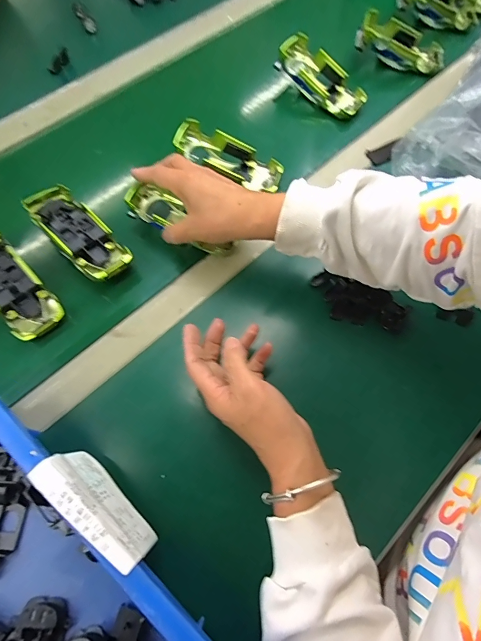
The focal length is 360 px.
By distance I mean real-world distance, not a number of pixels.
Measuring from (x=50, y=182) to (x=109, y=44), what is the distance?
290 mm

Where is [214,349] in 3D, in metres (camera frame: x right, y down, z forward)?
(-0.025, 0.030, 0.352)

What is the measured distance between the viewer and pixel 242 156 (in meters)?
0.488

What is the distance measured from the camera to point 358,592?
242 millimetres

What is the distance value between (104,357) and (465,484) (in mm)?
370

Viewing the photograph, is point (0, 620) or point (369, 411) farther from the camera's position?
point (369, 411)

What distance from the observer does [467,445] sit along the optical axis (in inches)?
12.91

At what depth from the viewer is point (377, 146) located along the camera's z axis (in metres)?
0.501

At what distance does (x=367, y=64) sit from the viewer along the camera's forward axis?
2.010ft

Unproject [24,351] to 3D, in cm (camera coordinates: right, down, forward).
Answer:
(-23.1, 3.6, 39.7)

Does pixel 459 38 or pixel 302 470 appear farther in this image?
pixel 459 38

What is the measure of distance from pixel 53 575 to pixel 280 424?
0.749ft

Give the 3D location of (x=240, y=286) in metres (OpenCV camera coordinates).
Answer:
(0.001, -0.042, 0.466)

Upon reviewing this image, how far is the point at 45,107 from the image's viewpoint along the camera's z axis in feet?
1.757

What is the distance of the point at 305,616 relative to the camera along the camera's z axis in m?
0.222

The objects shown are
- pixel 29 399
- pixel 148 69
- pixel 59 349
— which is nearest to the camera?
pixel 29 399

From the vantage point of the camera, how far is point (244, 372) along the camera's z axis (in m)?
0.289

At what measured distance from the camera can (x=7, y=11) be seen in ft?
2.297

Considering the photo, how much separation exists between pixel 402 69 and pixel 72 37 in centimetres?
53.6

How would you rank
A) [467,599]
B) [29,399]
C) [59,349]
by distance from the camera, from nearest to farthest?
[467,599]
[29,399]
[59,349]

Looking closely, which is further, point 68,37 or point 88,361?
point 68,37

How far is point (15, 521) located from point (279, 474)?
0.234 m

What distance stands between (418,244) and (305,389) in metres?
0.237
